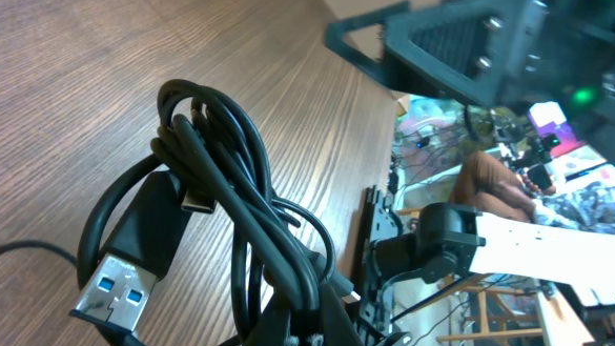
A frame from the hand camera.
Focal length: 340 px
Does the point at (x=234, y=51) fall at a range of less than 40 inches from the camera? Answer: yes
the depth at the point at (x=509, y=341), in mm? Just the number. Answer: 2119
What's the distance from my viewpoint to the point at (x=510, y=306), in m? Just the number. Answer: 2.371
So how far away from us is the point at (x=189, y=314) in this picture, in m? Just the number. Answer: 0.292
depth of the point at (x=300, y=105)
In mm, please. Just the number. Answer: 543
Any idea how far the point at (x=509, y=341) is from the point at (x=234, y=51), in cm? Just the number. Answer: 247.8
